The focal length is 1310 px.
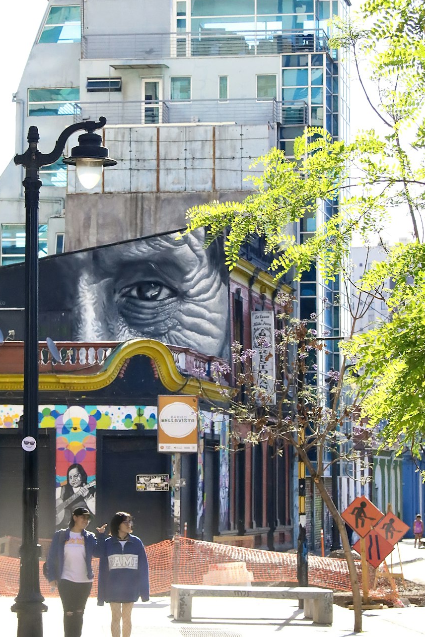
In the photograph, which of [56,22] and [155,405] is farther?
[56,22]

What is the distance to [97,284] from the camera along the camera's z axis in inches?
1515

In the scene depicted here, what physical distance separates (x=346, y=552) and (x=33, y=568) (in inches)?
277

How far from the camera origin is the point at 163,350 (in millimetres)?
32585

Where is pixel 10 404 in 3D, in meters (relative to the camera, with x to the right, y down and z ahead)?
(-4.99, 2.13, 32.18)

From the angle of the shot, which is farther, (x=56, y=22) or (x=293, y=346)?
(x=56, y=22)

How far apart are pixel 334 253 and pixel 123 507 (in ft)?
63.1

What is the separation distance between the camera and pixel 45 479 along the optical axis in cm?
3170

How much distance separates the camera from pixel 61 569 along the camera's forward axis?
14.5 meters

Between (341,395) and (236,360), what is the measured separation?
871cm

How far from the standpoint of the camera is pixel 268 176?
13232 mm

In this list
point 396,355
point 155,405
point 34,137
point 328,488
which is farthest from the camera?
point 328,488

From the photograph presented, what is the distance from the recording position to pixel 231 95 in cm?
5739

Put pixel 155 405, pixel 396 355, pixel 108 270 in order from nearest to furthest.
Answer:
pixel 396 355 → pixel 155 405 → pixel 108 270

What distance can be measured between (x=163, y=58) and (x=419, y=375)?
48.6 meters

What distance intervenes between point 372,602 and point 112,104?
35.7 meters

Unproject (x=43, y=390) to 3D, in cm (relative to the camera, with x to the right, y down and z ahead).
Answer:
(-414, 176, 3197)

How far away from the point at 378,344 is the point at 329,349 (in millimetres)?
48495

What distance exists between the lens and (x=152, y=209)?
158 feet

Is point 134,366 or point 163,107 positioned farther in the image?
point 163,107

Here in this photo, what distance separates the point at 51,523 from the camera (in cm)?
3122

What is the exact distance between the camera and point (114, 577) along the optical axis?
1455 centimetres

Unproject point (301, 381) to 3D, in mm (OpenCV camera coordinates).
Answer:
(1953, 1376, 28625)
